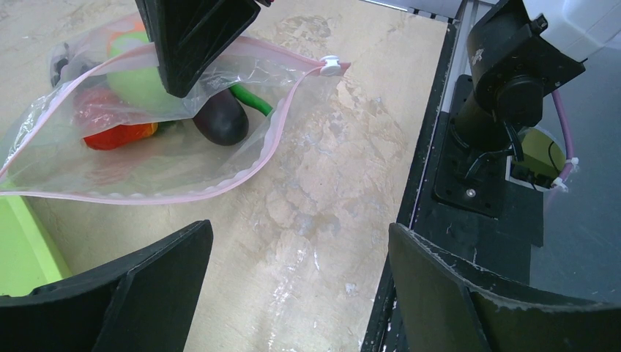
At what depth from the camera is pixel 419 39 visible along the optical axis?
477 millimetres

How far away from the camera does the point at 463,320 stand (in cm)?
7.4

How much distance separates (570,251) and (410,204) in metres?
0.157

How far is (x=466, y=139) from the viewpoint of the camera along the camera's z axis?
1.131ft

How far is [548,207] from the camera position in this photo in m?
0.329

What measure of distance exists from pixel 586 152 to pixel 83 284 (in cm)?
48.1

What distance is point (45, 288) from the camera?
7.3 centimetres

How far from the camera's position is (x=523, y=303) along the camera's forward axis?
0.060 m

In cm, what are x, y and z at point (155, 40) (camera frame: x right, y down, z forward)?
(-9.4, -8.1, 18.6)

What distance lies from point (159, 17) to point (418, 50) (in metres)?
0.387

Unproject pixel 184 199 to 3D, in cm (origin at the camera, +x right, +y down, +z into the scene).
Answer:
(-8.3, 1.4, 19.9)

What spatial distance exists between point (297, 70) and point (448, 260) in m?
0.182

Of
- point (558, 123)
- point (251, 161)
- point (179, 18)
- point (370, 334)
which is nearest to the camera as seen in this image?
point (179, 18)

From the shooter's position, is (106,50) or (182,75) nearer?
(182,75)

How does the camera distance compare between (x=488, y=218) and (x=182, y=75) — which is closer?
(x=182, y=75)

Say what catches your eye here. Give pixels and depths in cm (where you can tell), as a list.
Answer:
- purple eggplant [219, 121]: 30.8 cm
- red pepper [110, 133]
- green ball [135, 84]: 19.4 cm
- clear bag [146, 160]

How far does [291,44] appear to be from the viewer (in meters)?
0.458

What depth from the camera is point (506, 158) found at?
352 millimetres
